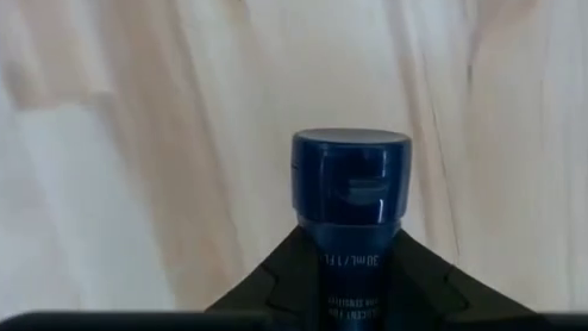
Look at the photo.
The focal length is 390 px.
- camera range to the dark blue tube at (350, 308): 8cm
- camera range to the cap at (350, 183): 8cm
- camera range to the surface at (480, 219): 15cm
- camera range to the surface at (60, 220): 17cm
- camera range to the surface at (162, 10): 15cm
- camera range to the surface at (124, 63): 15cm
